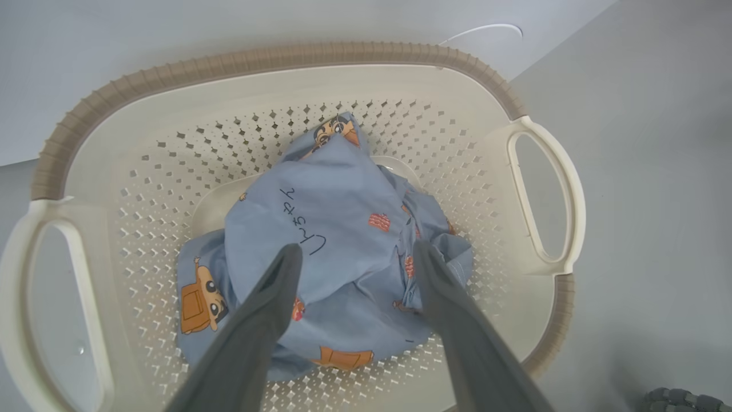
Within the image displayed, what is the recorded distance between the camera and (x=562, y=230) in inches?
7.73

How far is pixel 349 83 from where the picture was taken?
0.193 metres

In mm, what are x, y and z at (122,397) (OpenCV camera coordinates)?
(-112, 92, 127)

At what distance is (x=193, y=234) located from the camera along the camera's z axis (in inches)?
8.79

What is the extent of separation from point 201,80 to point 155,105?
0.087ft

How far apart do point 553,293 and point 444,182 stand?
0.418ft

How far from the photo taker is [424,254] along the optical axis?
9.6 centimetres

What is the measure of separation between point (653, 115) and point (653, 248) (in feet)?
0.760

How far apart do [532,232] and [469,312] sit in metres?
0.164

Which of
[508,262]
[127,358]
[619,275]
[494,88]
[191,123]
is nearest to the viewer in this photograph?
[127,358]

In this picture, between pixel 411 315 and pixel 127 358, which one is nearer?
pixel 127 358

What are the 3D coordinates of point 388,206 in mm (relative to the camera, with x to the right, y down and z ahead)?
(20, 5, 230)

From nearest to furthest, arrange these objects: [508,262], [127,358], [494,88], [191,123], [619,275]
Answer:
[127,358] → [191,123] → [494,88] → [508,262] → [619,275]

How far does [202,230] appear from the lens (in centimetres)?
23.0

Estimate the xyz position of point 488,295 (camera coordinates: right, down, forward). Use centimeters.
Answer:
(10.5, 8.0, 23.8)

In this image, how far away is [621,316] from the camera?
0.385 meters

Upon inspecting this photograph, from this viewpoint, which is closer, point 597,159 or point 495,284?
point 495,284

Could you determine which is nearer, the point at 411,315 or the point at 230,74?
the point at 230,74

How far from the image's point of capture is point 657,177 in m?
0.452

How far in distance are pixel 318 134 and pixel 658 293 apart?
55.8cm

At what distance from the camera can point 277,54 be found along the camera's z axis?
163 mm

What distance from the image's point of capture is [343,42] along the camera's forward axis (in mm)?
176

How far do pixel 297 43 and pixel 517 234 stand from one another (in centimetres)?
20.3
